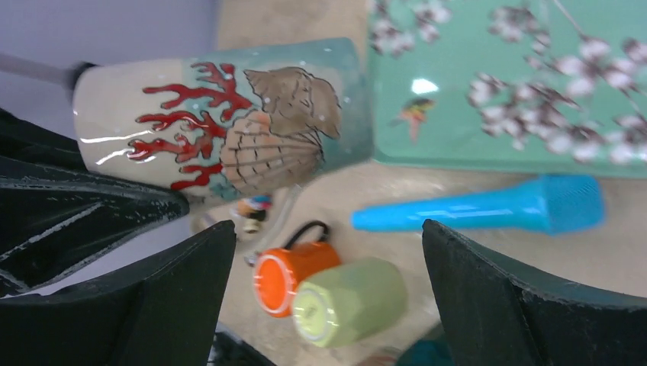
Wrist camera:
Does the orange mug located at [288, 263] fall short of being as far from the camera as the glossy mug located at [221, 126]?
=> no
To centre the tray located at [508, 87] in the next shot, should the wrist yaw right or left?
=> right
